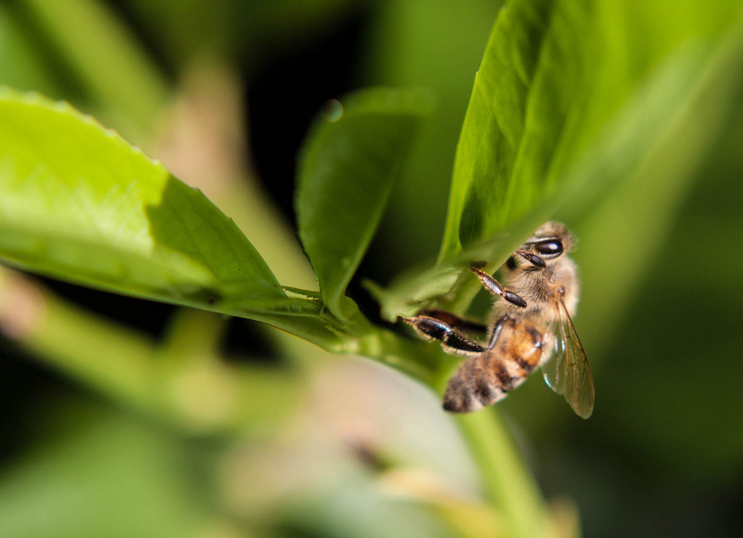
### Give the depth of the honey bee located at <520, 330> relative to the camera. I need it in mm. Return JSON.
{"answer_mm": 63}

